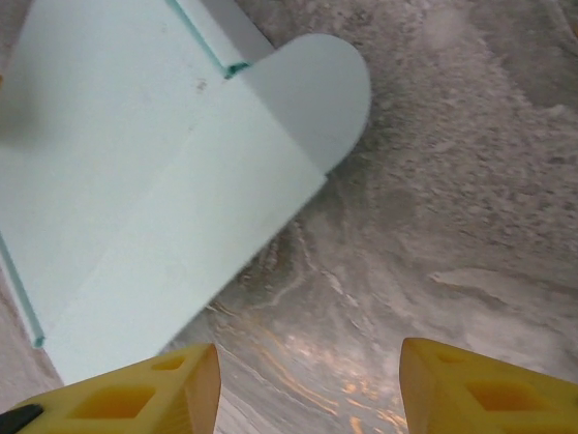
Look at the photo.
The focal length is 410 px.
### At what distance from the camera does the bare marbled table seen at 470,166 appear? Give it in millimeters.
About 114 millimeters.

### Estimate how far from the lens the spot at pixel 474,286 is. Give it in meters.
About 0.116 meters.

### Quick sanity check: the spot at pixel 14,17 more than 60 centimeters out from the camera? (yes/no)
No.

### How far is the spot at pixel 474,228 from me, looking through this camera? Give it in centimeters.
About 11.5 centimeters.

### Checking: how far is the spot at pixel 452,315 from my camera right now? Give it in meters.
About 0.120 meters.

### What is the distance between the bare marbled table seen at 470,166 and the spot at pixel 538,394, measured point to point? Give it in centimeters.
About 6.7 centimeters.

